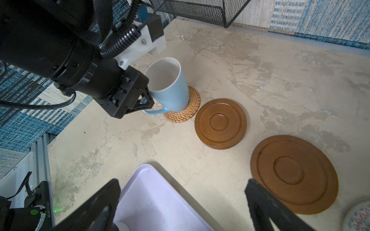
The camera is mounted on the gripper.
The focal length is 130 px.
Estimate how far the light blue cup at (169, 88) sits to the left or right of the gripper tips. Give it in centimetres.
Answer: 2.1 cm left
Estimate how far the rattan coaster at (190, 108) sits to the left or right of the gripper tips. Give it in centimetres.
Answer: 2.2 cm right
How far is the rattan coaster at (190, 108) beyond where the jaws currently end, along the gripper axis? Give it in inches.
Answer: 9.3 in
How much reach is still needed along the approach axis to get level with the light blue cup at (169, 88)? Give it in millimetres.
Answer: 178 mm
